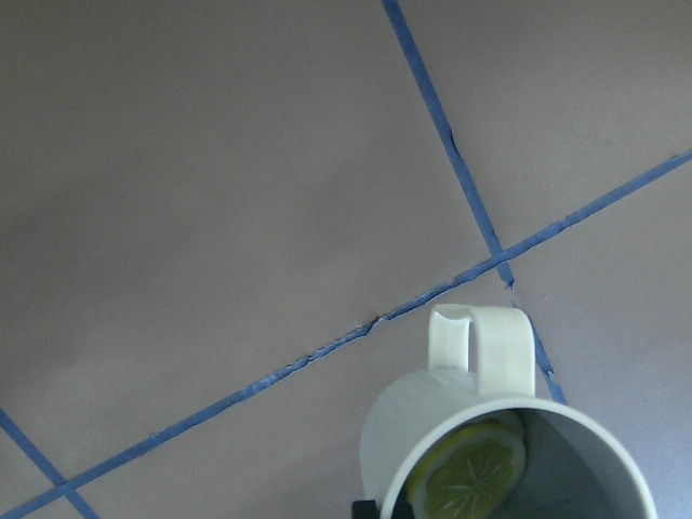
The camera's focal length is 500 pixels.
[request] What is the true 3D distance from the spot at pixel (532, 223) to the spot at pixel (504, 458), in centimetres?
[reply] A straight line from the spot at pixel (532, 223) to the spot at pixel (504, 458) would be 24.4 centimetres long.
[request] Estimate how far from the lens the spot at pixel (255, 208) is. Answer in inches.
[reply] The z-distance from the camera to the spot at pixel (255, 208) is 14.4 inches.
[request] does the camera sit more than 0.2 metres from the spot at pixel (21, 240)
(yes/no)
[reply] yes
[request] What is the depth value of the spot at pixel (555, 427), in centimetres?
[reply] The depth of the spot at pixel (555, 427) is 20.9 centimetres.
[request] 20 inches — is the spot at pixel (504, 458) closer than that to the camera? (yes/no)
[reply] yes
